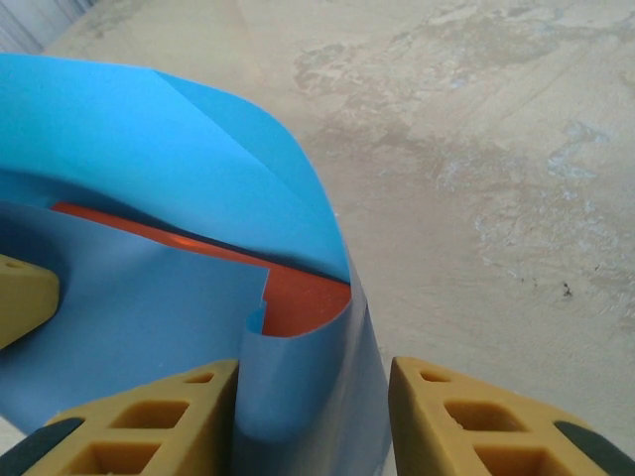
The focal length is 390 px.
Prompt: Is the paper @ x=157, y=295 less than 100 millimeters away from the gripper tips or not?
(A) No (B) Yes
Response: (B) Yes

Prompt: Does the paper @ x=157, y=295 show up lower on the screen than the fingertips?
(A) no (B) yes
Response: (A) no

